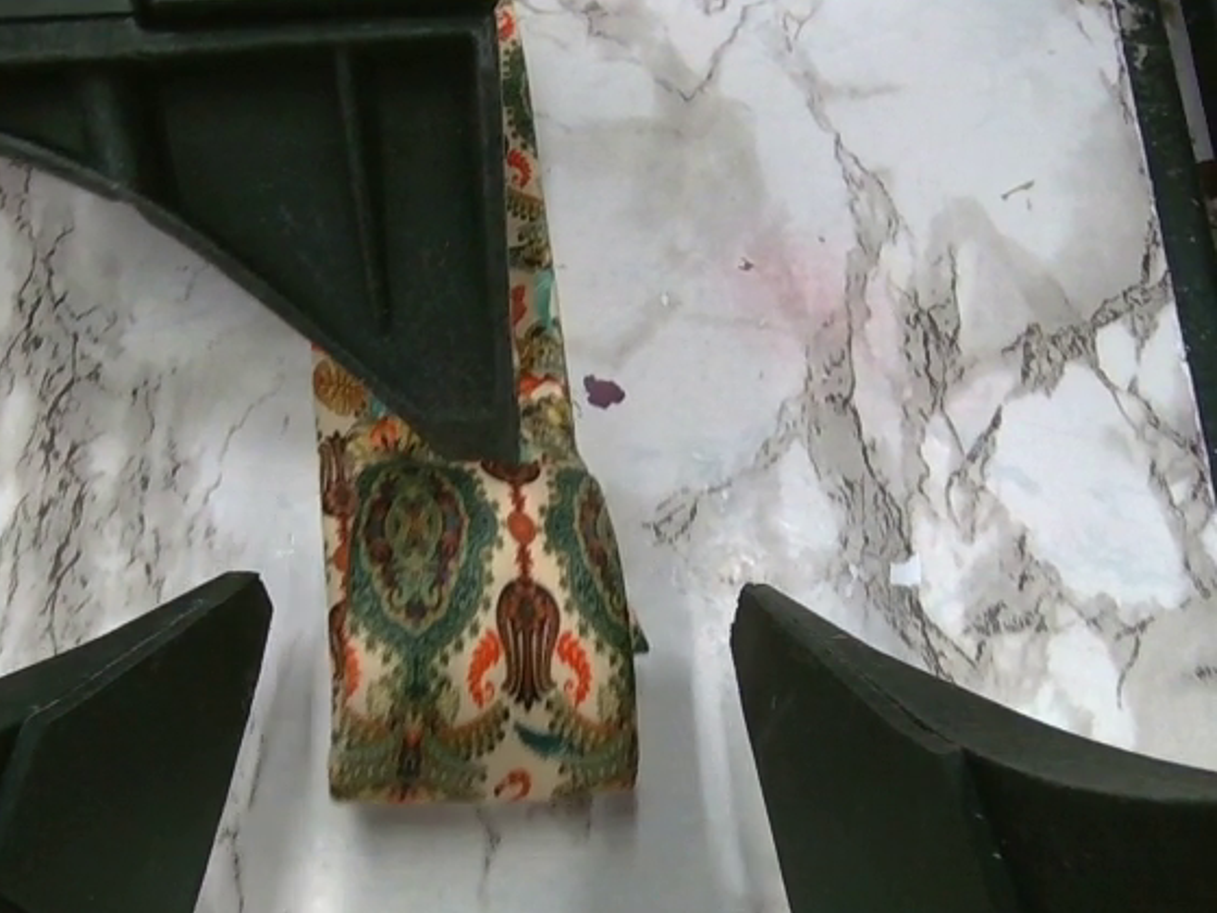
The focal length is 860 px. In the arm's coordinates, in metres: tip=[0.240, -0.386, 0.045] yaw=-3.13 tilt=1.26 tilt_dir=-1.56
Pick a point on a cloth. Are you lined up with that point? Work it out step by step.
Cloth: at (484, 637)
Spot straight below the gripper: (489, 608)
Offset right in the image ~ -0.001 m
Offset up in the image ~ -0.006 m
Image right, in the arm's axes = (cos(yaw), sin(yaw)) = (cos(-3.13), sin(-3.13)) = (-1.000, -0.012)
Image up, in the arm's axes = (-sin(yaw), cos(yaw)) = (0.012, -1.000)
Move = offset right * image right + offset up * image up = -0.001 * (-1.000, -0.012) + (-0.006) * (0.012, -1.000) = (0.001, 0.006) m
New position = tip + move = (0.240, -0.386) + (0.001, 0.006) = (0.241, -0.380) m
Distance to move = sqrt(0.001**2 + 0.006**2) = 0.006 m
Lined up (within 0.02 m)? 0.006 < 0.02, so yes
